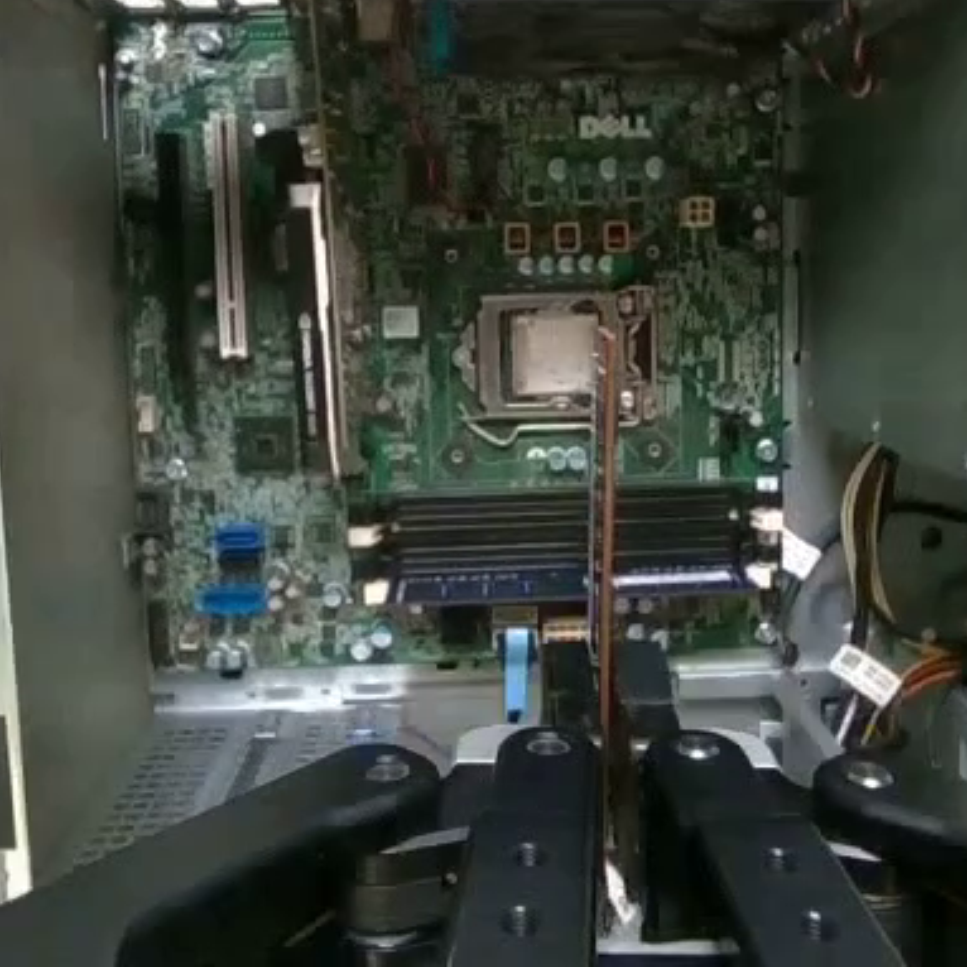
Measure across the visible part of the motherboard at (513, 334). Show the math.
Actual size ≈ 24.4 cm
Endpoints: (133, 346), (782, 326)
Size in pixels = √((782 − 133)² + (346 − 326)²) = 649 px
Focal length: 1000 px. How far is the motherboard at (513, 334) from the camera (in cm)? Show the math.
Distance from the camera = focal length × actual size ÷ size in pixels = 1000 × 24.4 ÷ 649 = 37.6 cm
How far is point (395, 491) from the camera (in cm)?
37.9
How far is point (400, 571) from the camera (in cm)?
36.9
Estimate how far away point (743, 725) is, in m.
0.41
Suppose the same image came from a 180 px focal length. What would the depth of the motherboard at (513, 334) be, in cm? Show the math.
Distance from the camera = focal length × actual size ÷ size in pixels = 180 × 24.4 ÷ 649 = 6.8 cm
